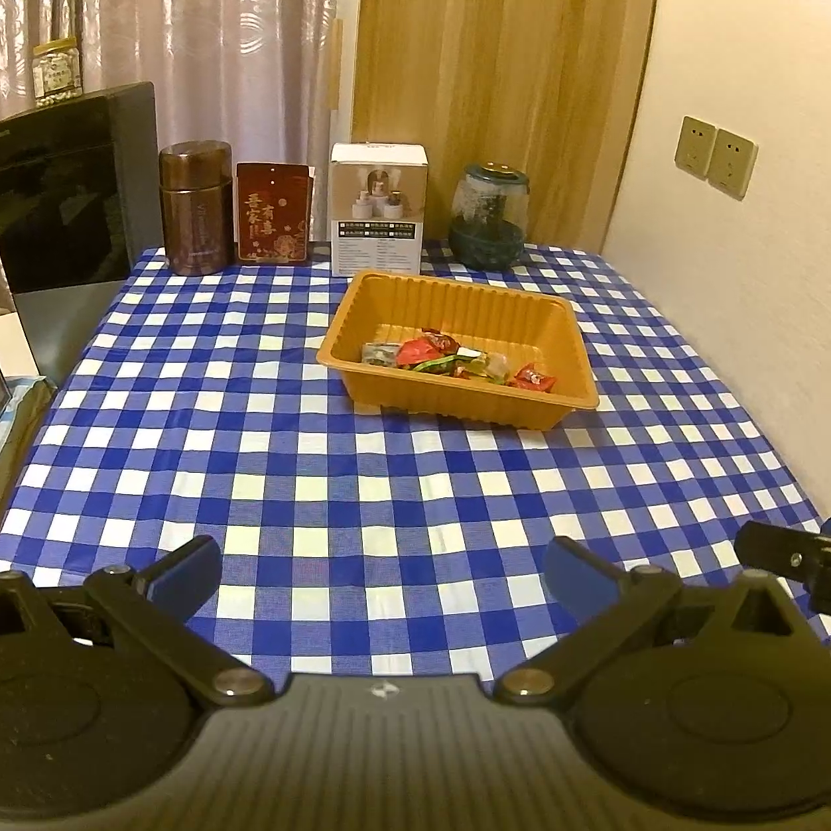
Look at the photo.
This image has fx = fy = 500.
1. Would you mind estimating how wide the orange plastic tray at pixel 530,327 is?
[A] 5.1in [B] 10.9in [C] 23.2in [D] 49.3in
[B] 10.9in
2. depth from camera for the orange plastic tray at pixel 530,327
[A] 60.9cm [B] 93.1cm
[A] 60.9cm
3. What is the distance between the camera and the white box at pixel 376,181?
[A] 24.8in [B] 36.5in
[A] 24.8in
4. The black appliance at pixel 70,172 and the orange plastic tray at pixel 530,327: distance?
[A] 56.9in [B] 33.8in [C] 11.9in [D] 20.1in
[B] 33.8in
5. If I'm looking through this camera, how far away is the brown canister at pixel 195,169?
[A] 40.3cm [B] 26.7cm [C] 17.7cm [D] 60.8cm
[D] 60.8cm
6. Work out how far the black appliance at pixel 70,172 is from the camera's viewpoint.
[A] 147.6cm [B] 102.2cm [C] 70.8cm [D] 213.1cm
[C] 70.8cm
